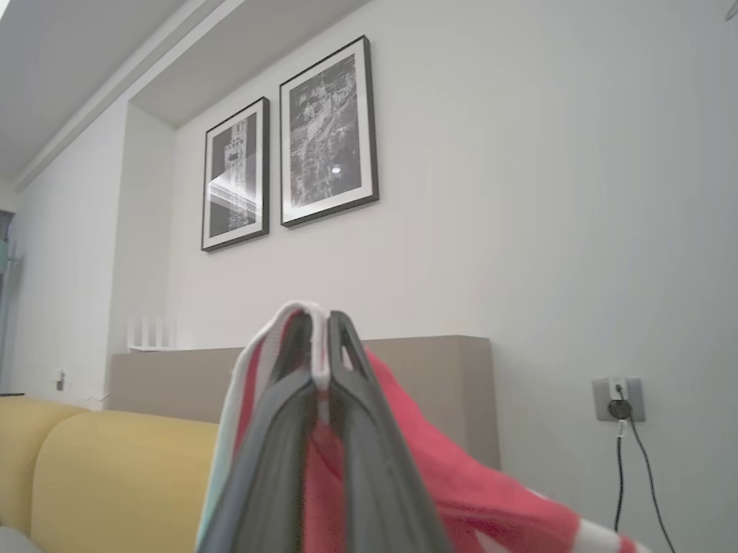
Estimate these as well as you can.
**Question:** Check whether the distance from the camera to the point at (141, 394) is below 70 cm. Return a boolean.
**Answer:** false

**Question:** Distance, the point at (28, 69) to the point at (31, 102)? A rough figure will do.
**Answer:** Approximately 28 cm.

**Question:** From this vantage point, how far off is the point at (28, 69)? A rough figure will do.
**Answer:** It's 171 cm away.

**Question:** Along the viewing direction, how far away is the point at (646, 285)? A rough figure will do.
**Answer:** It's about 87 cm away.

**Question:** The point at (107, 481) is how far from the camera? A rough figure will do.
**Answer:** 73 cm.

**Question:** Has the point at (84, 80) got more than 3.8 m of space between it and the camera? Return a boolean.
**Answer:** false

